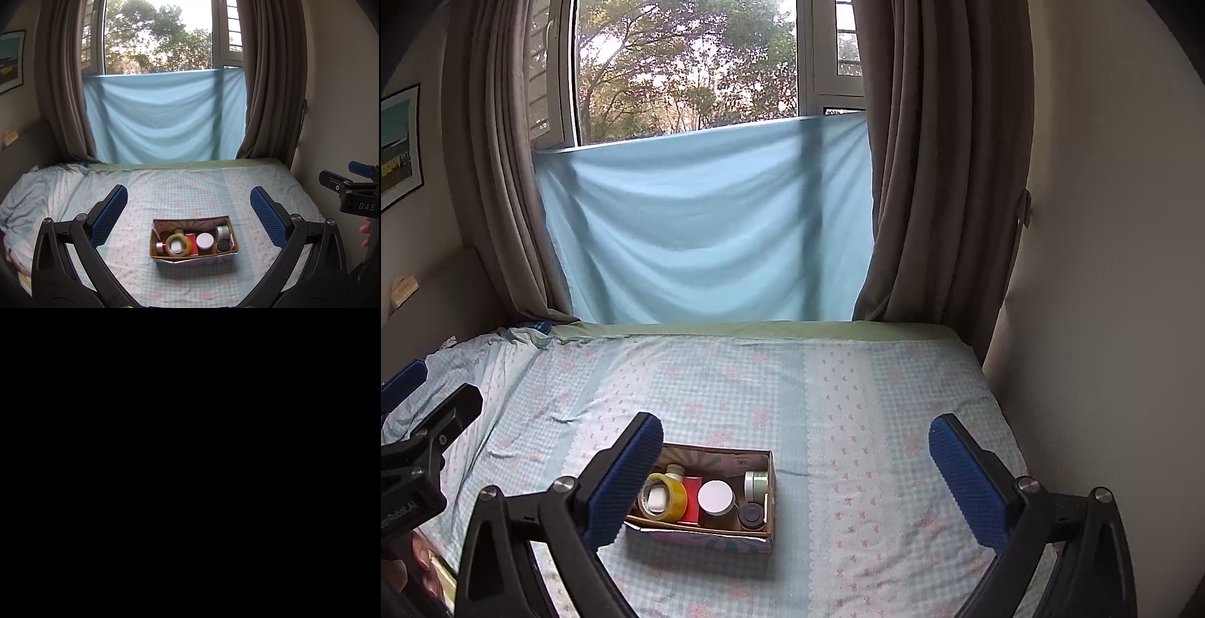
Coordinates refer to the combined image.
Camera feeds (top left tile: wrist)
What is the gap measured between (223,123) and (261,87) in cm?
43.3

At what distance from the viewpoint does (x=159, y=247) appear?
45.6 cm

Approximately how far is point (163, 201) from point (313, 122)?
1.122 meters

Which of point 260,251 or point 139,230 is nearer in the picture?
point 260,251

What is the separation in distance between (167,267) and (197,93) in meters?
1.050

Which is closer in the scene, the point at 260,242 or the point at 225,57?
the point at 260,242

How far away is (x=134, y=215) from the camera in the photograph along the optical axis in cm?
63.7

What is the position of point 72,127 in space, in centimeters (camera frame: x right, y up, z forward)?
(-86.6, 12.7, 81.3)

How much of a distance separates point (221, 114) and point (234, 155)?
1.360 ft

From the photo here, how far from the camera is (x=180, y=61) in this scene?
0.925 m

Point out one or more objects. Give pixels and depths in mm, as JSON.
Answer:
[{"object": "bed", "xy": [189, 185], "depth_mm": 827}, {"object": "white-lidded jar", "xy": [205, 240], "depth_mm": 483}, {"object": "yellow tape roll", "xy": [178, 245], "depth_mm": 459}, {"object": "pale green tin", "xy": [222, 230], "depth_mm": 503}, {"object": "black-lidded jar", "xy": [223, 246], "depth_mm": 460}, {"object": "red-and-silver cylinder", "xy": [160, 247], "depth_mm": 456}]

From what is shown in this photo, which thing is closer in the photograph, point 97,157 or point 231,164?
point 231,164

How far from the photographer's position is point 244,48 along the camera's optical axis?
0.733 meters

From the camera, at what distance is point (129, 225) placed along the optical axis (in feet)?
1.909

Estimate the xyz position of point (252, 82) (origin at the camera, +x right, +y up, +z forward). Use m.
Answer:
(0.404, 0.401, 0.811)

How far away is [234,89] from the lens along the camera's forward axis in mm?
995

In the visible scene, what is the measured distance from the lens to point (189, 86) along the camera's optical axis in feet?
3.222

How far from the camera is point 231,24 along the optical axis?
76.9 centimetres
